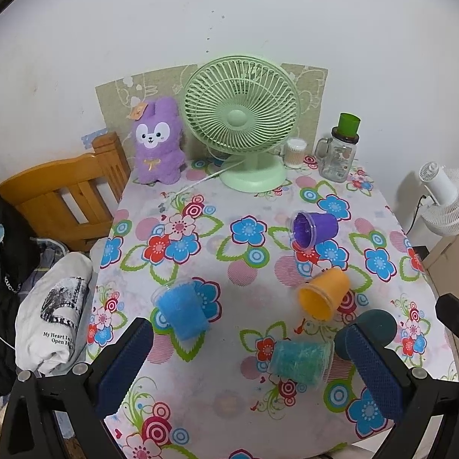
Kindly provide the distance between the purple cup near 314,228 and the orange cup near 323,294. 12.8 cm
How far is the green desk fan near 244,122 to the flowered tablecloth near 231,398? 44.8 cm
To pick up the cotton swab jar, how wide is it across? 6.2 cm
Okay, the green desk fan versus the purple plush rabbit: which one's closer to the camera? the green desk fan
